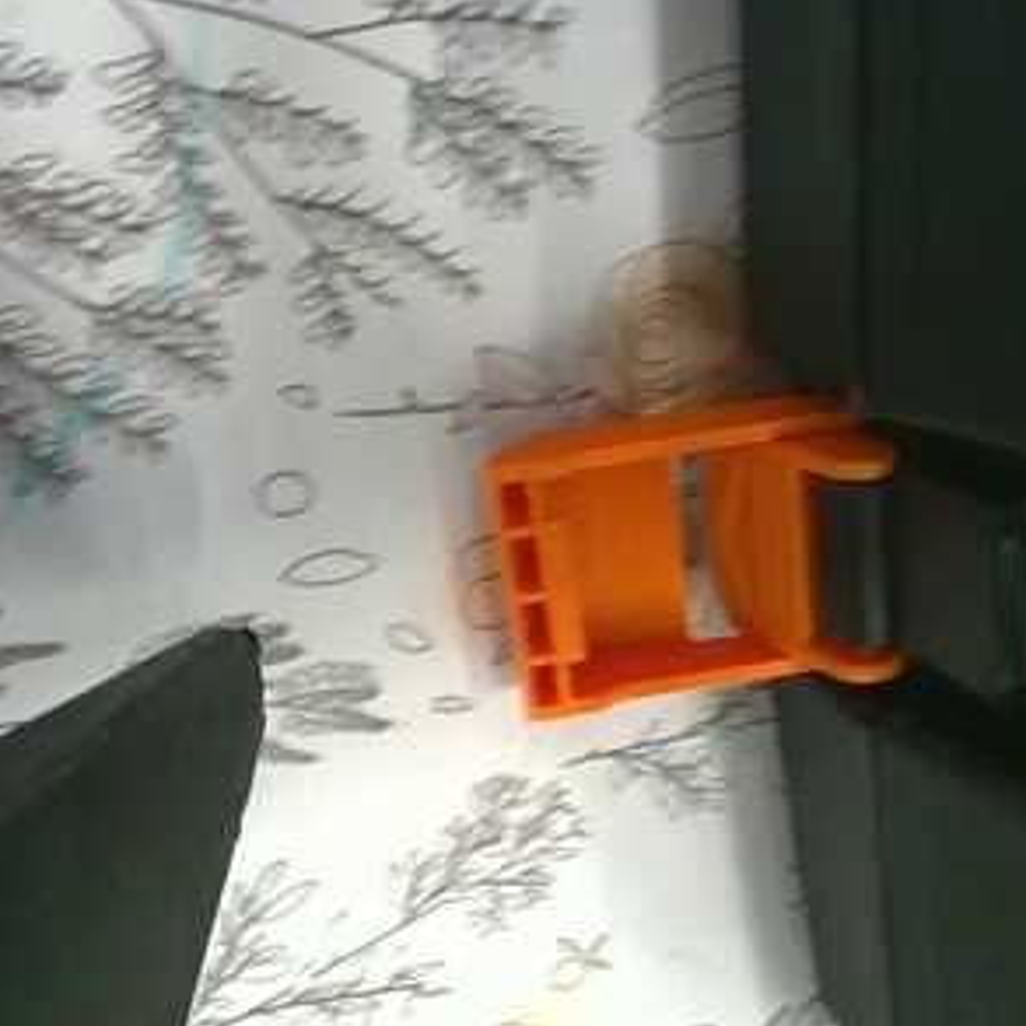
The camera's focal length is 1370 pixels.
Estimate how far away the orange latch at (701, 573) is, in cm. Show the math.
Actual span ~ 3.6 cm
Opposite edges: (684, 416), (714, 684)
Span in the image = sqrt((714 - 684)**2 + (684 - 416)**2) = 270 px
Depth = focal length * actual span / span in the image = 1370 * 3.6 / 270 = 18.3 cm
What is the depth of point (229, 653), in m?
0.141
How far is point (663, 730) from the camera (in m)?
0.199
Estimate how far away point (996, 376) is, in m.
0.140
